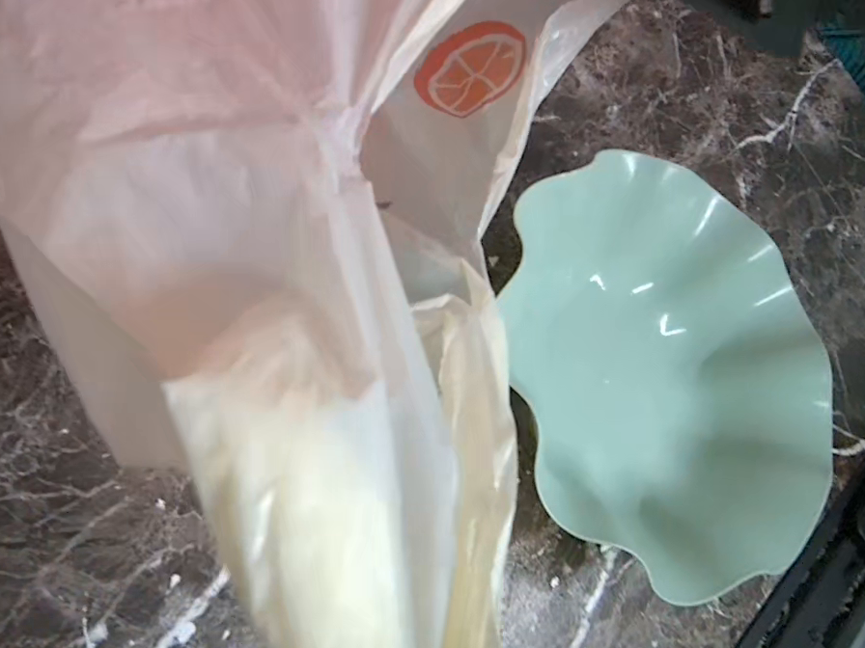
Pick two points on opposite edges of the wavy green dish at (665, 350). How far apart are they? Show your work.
Actual span ≈ 18.0 cm
Opposite edges: (531, 407), (818, 336)
Apparent span = √((818 − 531)² + (407 − 336)²) = 296 px
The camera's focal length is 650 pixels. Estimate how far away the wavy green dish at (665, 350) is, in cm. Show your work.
Depth = focal length × actual span / apparent span = 650 × 18.0 / 296 = 39.5 cm
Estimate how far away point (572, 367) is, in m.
0.387
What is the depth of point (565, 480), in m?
0.333
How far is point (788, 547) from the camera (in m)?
0.335
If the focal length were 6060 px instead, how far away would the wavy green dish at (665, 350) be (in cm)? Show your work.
Depth = focal length × actual span / apparent span = 6060 × 18.0 / 296 = 368.5 cm
